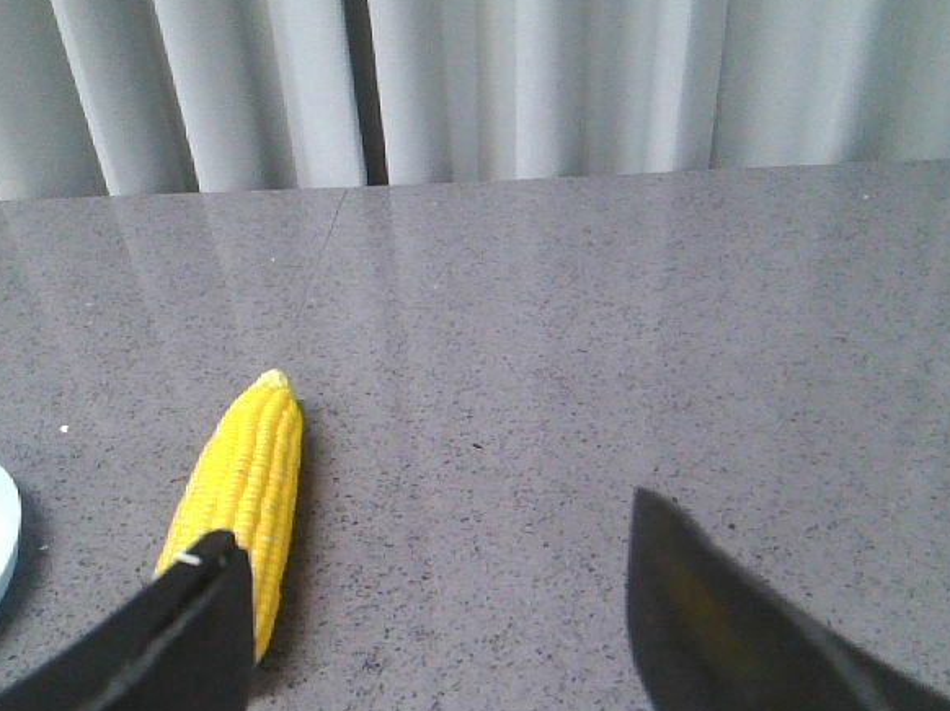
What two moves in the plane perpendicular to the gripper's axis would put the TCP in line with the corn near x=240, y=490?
0.083 m left; 0.097 m down
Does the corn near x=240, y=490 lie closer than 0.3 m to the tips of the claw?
yes
